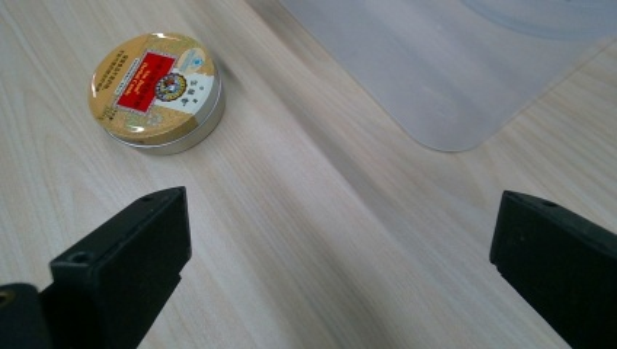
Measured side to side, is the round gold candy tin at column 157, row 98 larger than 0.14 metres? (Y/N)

N

